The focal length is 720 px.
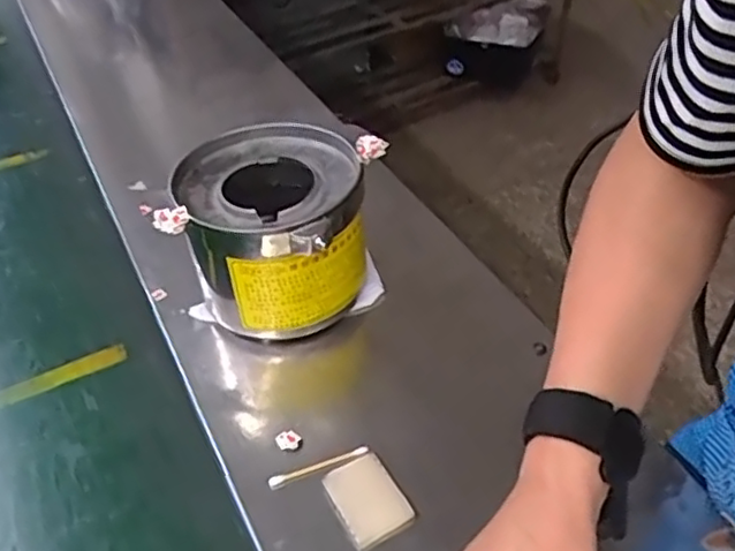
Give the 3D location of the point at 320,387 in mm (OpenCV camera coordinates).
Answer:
(-35, 85, 546)

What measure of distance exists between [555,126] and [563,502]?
195.0 cm

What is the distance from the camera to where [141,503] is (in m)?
0.495

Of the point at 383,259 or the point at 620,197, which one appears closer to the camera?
the point at 620,197

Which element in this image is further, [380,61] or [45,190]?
[380,61]

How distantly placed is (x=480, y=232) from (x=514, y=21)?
0.641 meters

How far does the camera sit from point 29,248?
2.264ft

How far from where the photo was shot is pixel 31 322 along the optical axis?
62.3 centimetres

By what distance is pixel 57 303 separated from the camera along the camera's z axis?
0.636m

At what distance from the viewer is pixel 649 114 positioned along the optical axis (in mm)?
339

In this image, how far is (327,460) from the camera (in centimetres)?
48.2

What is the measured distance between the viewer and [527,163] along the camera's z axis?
78.67 inches

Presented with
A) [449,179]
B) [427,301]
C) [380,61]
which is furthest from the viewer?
[380,61]

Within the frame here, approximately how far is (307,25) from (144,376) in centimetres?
142.1

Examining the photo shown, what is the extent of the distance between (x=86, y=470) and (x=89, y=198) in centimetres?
33.1

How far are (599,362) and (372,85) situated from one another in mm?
1873

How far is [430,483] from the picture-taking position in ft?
1.517

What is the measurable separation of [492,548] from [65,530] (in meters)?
0.312

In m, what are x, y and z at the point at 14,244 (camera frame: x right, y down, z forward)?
(-0.340, -0.029, 0.694)

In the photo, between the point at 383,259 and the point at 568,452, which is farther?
the point at 383,259

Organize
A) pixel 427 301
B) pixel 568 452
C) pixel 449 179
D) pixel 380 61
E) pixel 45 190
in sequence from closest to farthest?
1. pixel 568 452
2. pixel 427 301
3. pixel 45 190
4. pixel 449 179
5. pixel 380 61

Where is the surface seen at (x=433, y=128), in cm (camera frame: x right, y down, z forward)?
(18.0, -39.8, 195.5)

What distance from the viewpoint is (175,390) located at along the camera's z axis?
22.36 inches
